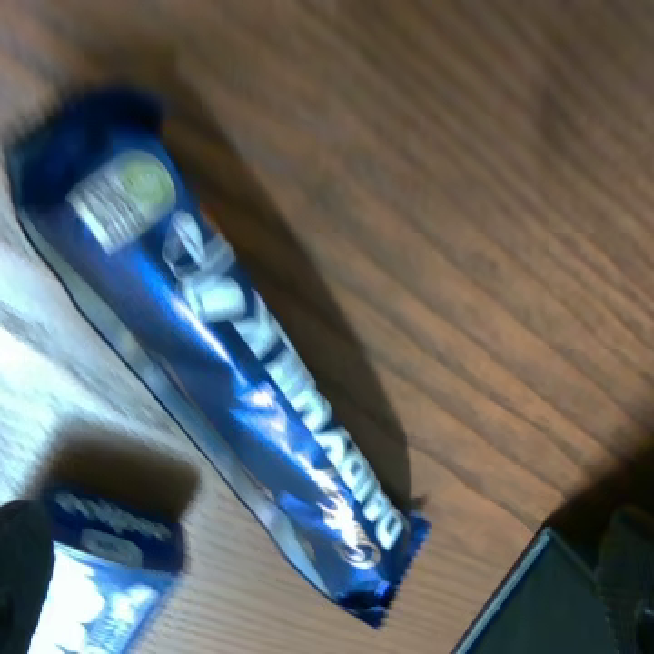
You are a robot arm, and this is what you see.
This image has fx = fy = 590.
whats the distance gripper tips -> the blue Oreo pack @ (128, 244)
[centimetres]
About 6.0 cm.
